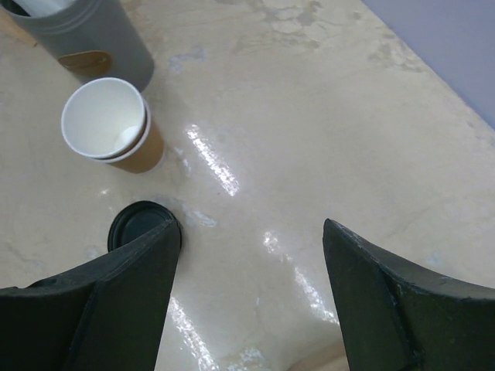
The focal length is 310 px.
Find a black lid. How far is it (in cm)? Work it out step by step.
Position in the image: (143, 216)
Opposite edges: (109, 233), (164, 207)
Size in pixels = √((164 − 109)² + (233 − 207)²) = 61 px
Physical size ≈ 7.3 cm
Depth = focal length × physical size ÷ size in pixels = 310 × 7.3 ÷ 61 = 37.1 cm
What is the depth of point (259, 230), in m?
0.38
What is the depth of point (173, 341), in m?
0.35
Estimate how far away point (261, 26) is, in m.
0.45
